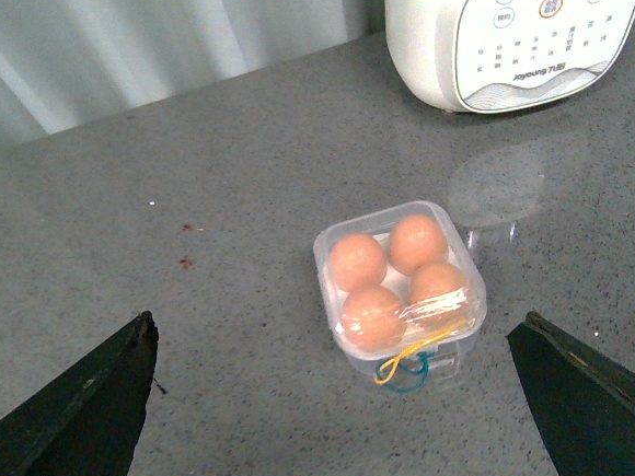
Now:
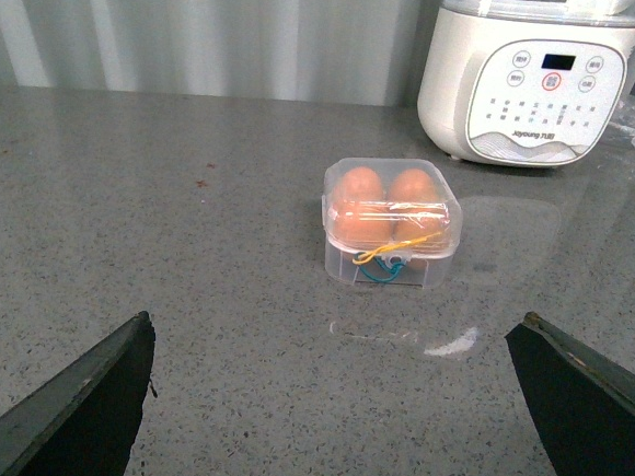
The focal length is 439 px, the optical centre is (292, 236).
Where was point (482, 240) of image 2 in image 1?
[507, 247]
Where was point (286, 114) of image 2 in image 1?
[245, 101]
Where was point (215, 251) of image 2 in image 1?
[227, 369]
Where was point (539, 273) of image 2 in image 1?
[582, 283]
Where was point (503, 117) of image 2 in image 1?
[497, 65]
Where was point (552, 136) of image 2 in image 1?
[562, 65]
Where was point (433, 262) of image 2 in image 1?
[462, 340]
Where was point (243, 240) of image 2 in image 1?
[252, 341]
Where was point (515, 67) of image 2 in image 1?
[500, 5]
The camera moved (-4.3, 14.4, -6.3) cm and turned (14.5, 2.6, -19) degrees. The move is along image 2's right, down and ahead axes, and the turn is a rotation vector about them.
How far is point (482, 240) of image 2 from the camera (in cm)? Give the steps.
Match in image 1: (507, 247)
Lens distortion: small
Without the rotation = (507, 247) rotated by (-14.5, -2.6, 19) degrees = (460, 428)
Shift in y = 428 - 240 = 188 px
Pixels from centre = 428 - 236 = 192 px
Depth = (focal length * move down - pixels from centre * move ahead) / shift = (439 * 14.4 - 192 * (-6.3)) / 188 = (6321.6 - (-1209.6)) / 188 = 7531.2 / 188 = 40.1 cm
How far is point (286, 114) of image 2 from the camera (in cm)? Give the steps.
Match in image 1: (245, 101)
Lens distortion: small
Without the rotation = (245, 101) rotated by (-14.5, -2.6, 19) degrees = (254, 203)
Shift in y = 203 - 114 = 89 px
Pixels from centre = 203 - 236 = -33 px
Depth = (focal length * move down - pixels from centre * move ahead) / shift = (439 * 14.4 - (-33) * (-6.3)) / 89 = (6321.6 - 207.9) / 89 = 6113.7 / 89 = 68.7 cm
